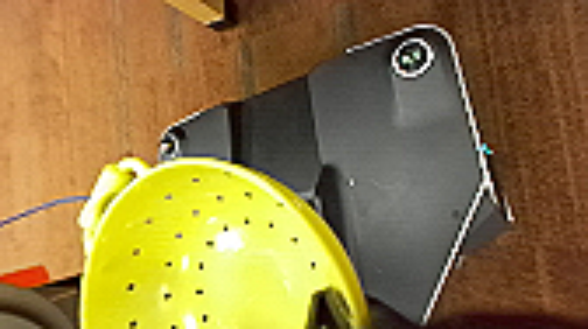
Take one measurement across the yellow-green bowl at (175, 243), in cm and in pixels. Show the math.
Real size ≈ 10.9 cm
Endpoints: (85, 243), (337, 243)
Apparent size = 337 − 85 = 252 px
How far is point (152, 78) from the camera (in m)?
1.17
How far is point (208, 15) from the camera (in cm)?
88.8
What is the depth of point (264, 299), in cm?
14.6
